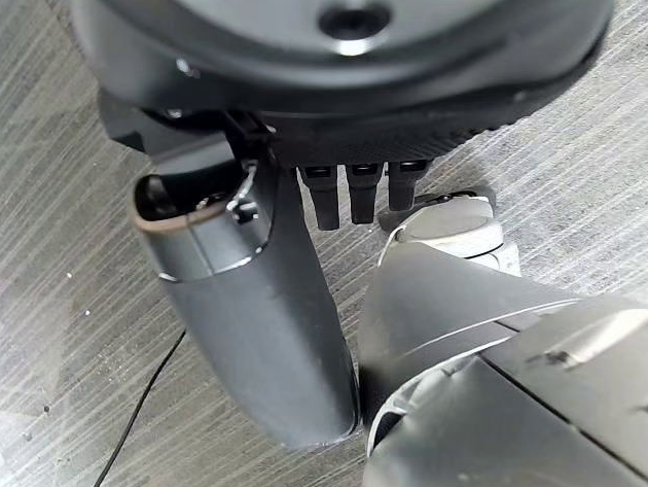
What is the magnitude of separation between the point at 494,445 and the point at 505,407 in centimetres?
1.0

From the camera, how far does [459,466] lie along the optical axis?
82 mm

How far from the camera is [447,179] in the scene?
54.8cm

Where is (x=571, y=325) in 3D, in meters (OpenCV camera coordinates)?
(0.076, 0.025, 0.094)

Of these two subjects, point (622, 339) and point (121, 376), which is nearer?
point (622, 339)

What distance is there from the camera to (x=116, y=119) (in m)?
0.06

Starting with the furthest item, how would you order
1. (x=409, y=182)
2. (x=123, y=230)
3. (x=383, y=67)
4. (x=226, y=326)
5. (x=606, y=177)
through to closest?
(x=123, y=230), (x=606, y=177), (x=409, y=182), (x=226, y=326), (x=383, y=67)

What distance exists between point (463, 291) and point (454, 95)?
0.11 meters

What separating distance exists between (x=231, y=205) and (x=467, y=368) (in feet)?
0.30

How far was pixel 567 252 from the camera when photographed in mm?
512

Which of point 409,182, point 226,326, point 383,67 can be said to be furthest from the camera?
point 409,182

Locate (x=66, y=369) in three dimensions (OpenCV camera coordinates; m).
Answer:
(-0.685, 0.334, 0.803)

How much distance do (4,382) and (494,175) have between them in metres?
1.38

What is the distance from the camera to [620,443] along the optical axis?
0.06 m

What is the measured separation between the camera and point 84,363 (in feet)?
2.57

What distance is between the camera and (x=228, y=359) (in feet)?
0.26

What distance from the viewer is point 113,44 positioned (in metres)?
0.04

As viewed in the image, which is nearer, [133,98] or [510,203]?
[133,98]

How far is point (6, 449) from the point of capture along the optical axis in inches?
35.12

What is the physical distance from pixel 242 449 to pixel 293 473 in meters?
0.13

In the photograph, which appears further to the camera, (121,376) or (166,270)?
(121,376)

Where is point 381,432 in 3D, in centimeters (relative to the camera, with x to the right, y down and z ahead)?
(2.1, 7.0, 11.2)

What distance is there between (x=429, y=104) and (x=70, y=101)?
99.0 centimetres
